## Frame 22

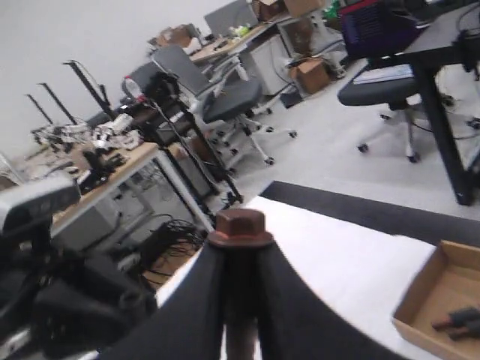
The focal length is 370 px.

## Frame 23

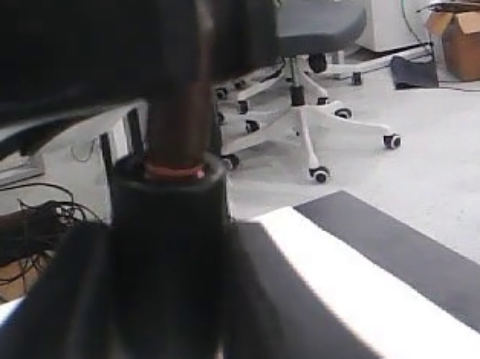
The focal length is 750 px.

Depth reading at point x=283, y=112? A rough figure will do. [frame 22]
11 feet
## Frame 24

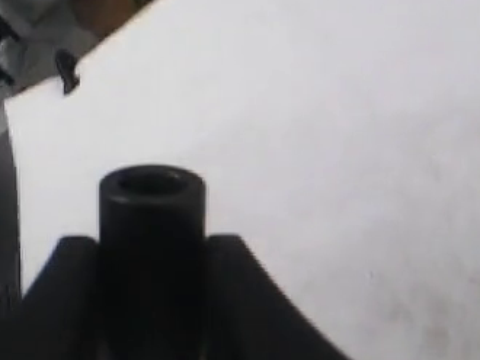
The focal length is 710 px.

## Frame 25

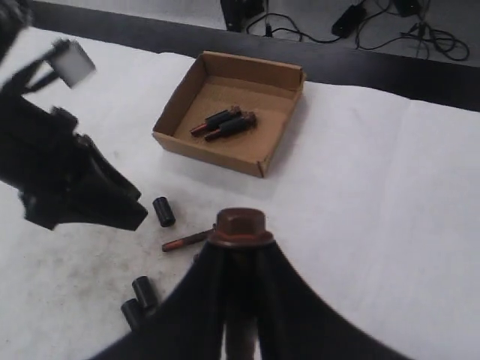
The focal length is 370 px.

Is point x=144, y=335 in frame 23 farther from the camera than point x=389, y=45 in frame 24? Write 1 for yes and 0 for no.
0
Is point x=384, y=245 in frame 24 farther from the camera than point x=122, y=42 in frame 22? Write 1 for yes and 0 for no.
0
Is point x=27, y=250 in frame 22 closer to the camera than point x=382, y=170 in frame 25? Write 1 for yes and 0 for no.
1
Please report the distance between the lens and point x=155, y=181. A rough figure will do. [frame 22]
11 feet
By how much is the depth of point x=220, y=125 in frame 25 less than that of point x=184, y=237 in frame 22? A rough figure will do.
5 feet
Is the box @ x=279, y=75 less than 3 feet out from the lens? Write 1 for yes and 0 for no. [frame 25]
1
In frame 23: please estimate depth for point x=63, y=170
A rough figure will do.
9 feet
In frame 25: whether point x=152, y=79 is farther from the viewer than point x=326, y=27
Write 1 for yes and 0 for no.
0
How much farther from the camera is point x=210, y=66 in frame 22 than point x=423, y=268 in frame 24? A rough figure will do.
10 feet
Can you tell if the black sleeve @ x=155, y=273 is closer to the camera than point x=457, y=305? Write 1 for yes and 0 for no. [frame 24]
1
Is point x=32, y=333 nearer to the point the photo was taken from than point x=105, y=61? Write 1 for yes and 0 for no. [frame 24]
1
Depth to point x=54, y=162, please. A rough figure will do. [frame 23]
10 feet
